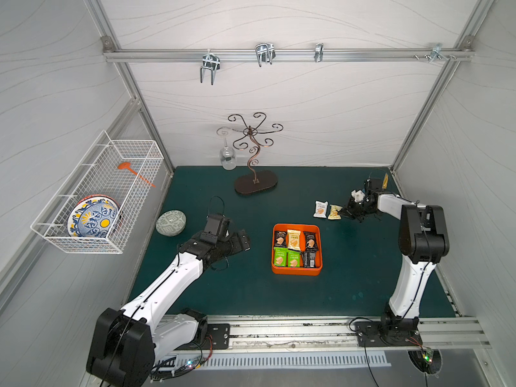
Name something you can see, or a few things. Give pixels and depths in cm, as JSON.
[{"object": "black chocolate bar packet", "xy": [309, 254], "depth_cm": 89.9}, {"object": "metal hook right end", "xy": [436, 54], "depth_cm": 78.0}, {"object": "orange plastic storage box", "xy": [292, 271], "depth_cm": 87.4}, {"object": "aluminium top rail", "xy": [423, 54], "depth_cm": 81.1}, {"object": "orange plastic spoon", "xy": [124, 165], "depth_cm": 78.8}, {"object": "aluminium base rail", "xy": [271, 332], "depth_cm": 76.2}]
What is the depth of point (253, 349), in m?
0.734
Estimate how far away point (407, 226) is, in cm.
57.6
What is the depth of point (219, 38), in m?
0.805
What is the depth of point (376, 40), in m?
0.809
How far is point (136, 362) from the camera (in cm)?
39.2
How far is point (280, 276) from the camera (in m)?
0.888
